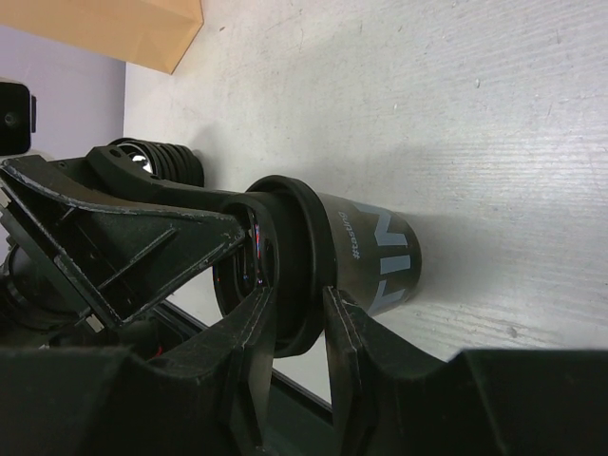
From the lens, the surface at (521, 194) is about 7 inches away.
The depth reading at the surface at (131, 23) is 18 inches.
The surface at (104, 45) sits 18 inches from the camera.
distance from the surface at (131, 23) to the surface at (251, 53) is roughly 7 inches
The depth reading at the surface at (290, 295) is 6 inches.
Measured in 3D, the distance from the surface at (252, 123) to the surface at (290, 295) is 10 inches.
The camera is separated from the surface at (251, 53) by 15 inches.
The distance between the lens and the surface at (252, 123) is 15 inches.
